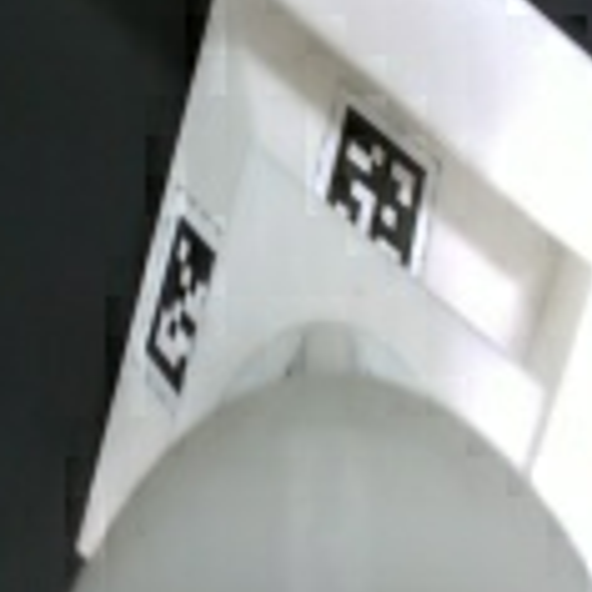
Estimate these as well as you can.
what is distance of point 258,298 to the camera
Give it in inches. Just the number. 5.1
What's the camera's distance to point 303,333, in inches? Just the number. 5.1
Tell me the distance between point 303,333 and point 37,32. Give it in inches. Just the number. 3.7
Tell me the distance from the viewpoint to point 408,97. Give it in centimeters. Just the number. 16.1
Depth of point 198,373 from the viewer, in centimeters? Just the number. 13.2
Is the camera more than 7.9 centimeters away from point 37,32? Yes.
